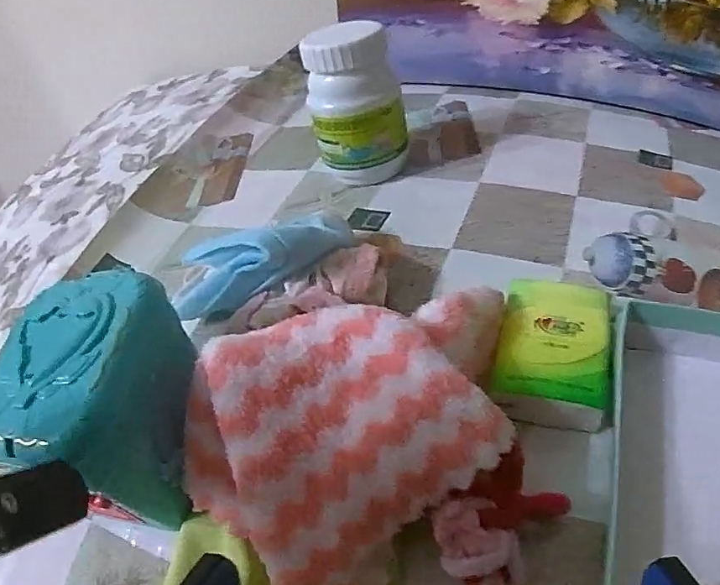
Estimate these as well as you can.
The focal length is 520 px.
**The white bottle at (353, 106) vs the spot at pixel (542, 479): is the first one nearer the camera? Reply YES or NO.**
NO

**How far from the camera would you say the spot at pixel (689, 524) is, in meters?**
Maybe 0.150 m.

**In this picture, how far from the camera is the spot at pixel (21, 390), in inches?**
It's about 6.1 in away.

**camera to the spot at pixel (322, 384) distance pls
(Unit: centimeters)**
16.5 cm.

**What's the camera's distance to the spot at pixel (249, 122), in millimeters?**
I'd say 436 mm.

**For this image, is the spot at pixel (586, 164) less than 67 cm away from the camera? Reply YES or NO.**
YES

